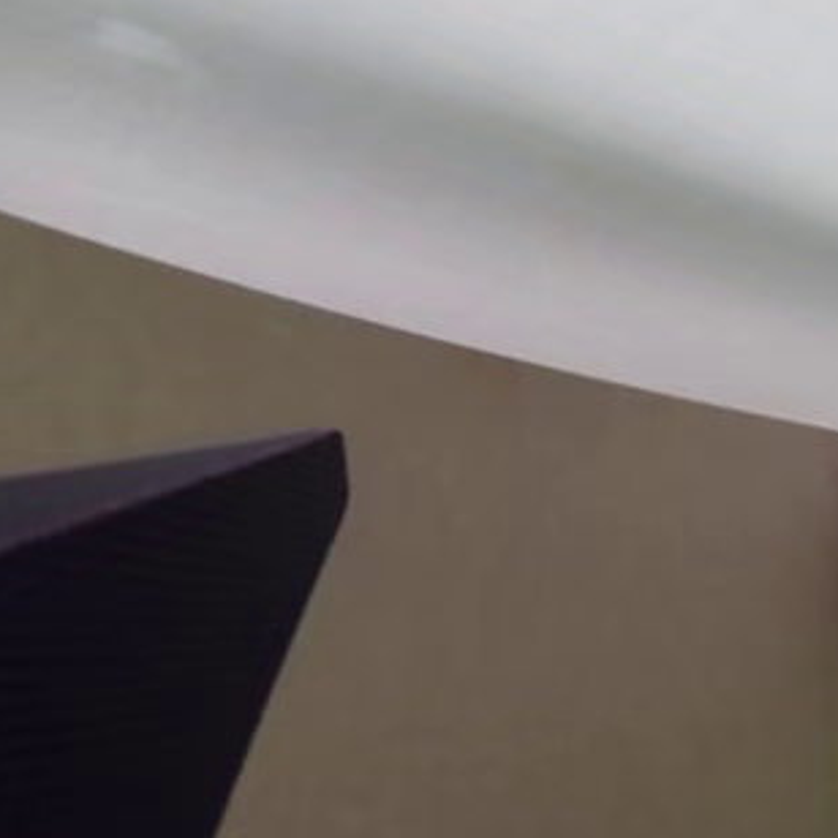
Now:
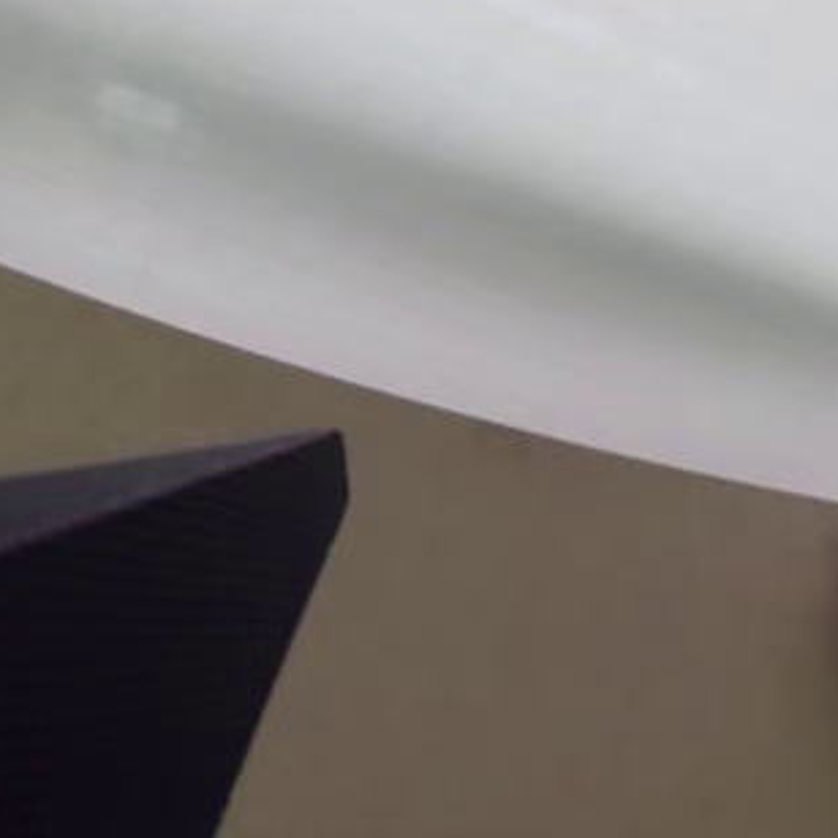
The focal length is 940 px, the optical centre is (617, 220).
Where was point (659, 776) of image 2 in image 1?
[661, 725]
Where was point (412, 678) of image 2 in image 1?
[399, 627]
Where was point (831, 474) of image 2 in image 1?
[836, 406]
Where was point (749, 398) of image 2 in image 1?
[753, 324]
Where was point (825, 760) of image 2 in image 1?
[834, 704]
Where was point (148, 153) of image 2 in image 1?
[111, 77]
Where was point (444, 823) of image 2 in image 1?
[436, 780]
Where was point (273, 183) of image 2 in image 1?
[243, 104]
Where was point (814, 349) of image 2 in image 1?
[821, 273]
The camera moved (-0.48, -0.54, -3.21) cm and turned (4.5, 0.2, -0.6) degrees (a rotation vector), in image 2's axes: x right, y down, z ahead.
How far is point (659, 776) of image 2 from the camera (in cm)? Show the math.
Same point in image 1: (661, 725)
Lens distortion: too large to triangulate
Depth ≈ 49.9 cm
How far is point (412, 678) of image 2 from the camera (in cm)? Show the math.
Same point in image 1: (399, 627)
Lens distortion: too large to triangulate
Depth ≈ 44.8 cm
